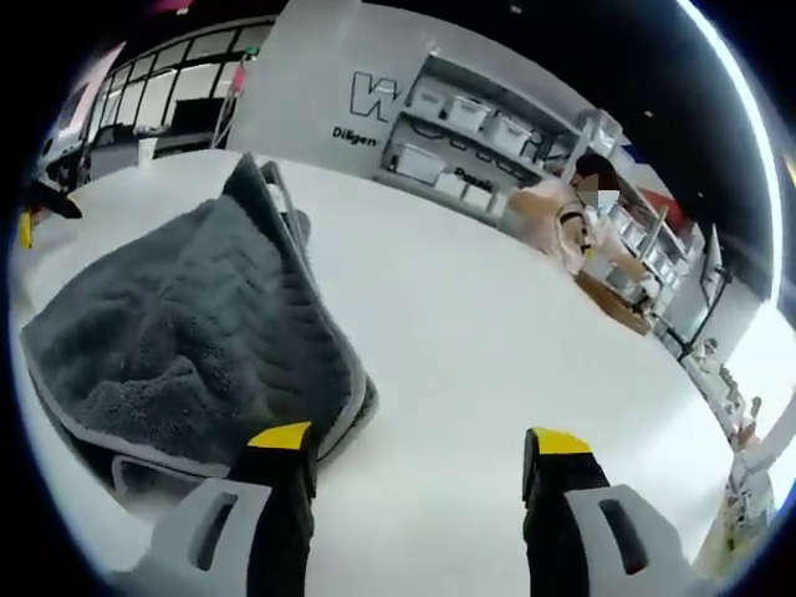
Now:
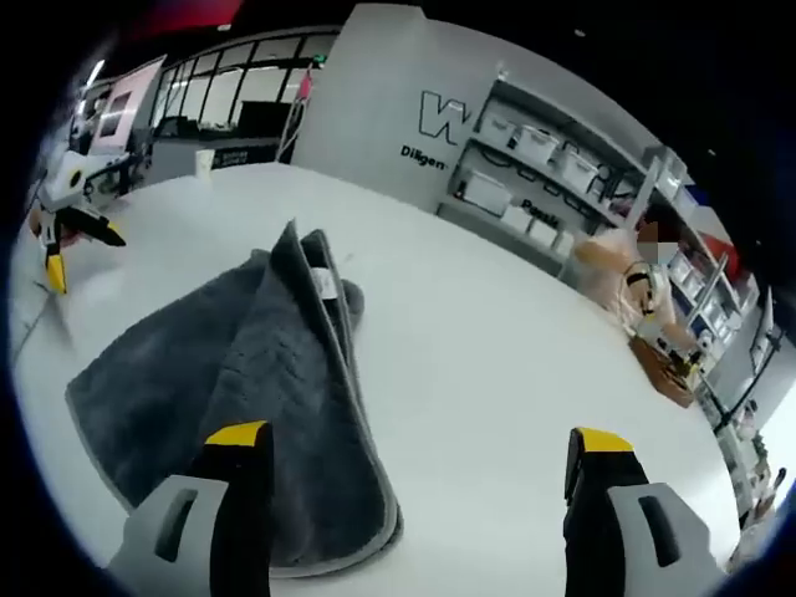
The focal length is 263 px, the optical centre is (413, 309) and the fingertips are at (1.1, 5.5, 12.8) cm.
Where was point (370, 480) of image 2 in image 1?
[330, 353]
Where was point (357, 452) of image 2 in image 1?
[315, 328]
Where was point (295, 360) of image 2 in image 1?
[247, 251]
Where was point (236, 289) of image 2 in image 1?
[187, 225]
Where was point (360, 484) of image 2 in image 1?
[319, 359]
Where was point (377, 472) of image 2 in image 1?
[339, 343]
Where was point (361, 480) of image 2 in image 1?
[320, 354]
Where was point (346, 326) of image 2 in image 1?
[298, 235]
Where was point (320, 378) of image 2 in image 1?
[274, 269]
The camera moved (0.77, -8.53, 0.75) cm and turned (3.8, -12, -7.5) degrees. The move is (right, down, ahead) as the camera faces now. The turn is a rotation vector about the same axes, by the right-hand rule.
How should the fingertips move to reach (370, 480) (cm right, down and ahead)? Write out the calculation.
Match in image 1: (330, 353)
Lens distortion: too large to triangulate
Depth by eye ≈ 15.2 cm
Right of the camera ≈ -3.0 cm
Down from the camera ≈ 11.8 cm
From the fingertips = (right, down, depth) − fingertips = (-3.0, 11.8, 15.2) − (1.1, 5.5, 12.8) = (-4.1, 6.3, 2.4) cm
Between the fingers? no
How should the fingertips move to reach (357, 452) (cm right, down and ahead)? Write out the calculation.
Match in image 1: (315, 328)
Lens distortion: too large to triangulate
Depth by eye ≈ 16.7 cm
Right of the camera ≈ -4.0 cm
Down from the camera ≈ 10.3 cm
From the fingertips = (right, down, depth) − fingertips = (-4.0, 10.3, 16.7) − (1.1, 5.5, 12.8) = (-5.1, 4.8, 3.9) cm
Between the fingers? no
